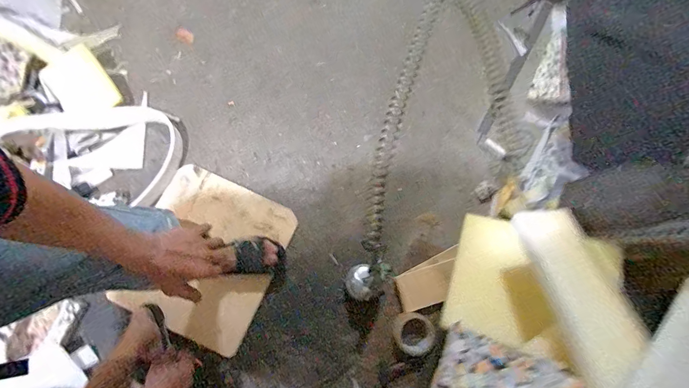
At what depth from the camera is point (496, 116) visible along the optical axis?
1.191m

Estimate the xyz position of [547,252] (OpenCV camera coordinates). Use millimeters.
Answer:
(371, 106, 621)

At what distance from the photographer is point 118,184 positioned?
108.7cm

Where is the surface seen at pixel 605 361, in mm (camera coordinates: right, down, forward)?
(367, 235, 478)

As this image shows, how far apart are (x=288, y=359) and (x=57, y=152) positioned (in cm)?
95.6

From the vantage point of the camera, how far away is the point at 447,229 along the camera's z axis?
43.12 inches

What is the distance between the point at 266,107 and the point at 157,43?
47.7cm

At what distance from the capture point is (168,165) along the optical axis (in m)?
1.099

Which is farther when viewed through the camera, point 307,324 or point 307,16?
point 307,16

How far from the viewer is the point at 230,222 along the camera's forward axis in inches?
43.15

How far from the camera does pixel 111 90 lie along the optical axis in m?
1.128

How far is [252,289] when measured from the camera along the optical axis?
3.431ft

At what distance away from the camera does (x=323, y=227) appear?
109.9 cm

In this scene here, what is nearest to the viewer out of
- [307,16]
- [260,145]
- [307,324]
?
[307,324]

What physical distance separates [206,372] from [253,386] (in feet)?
0.469

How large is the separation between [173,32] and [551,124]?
4.545 ft

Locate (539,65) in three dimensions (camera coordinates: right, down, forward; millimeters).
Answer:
(700, -460, 1219)

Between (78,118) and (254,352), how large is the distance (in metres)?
0.899

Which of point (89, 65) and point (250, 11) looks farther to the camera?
point (250, 11)

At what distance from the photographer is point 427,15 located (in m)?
1.252

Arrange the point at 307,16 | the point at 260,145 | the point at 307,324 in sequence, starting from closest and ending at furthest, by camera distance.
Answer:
the point at 307,324 < the point at 260,145 < the point at 307,16

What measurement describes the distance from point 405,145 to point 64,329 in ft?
3.864
